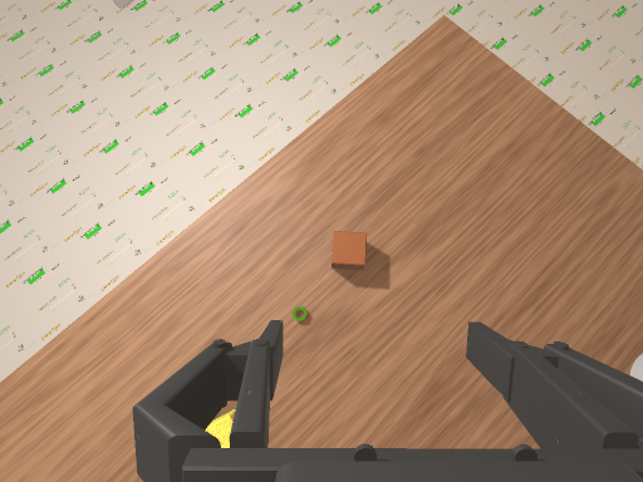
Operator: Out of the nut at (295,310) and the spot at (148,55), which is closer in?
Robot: The nut at (295,310), by the look of it.
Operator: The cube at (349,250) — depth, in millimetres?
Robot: Estimated at 361 millimetres.
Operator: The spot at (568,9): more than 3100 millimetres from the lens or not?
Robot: nope
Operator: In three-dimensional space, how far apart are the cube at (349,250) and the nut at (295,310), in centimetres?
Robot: About 9.8 centimetres apart.
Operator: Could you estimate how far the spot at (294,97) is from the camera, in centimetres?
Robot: The depth is 137.4 centimetres.
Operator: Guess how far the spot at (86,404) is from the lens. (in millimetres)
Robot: That's 366 millimetres.
